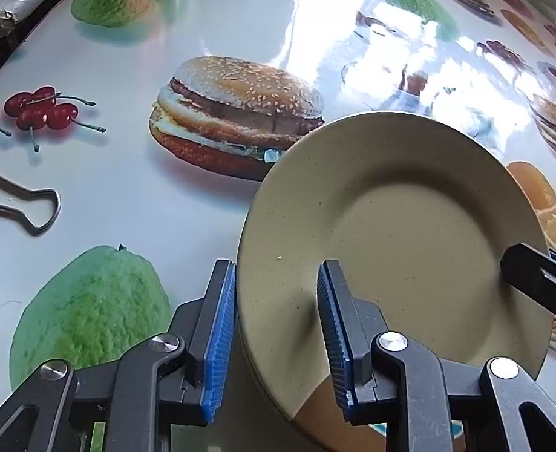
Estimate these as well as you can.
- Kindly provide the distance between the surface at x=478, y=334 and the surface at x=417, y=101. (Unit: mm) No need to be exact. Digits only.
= 162
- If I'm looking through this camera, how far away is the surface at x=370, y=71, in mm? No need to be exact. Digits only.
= 234
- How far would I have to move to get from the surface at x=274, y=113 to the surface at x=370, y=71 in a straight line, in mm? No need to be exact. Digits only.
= 86
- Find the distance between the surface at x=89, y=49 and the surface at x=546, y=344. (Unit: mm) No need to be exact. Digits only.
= 293
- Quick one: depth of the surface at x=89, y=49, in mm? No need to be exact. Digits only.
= 188
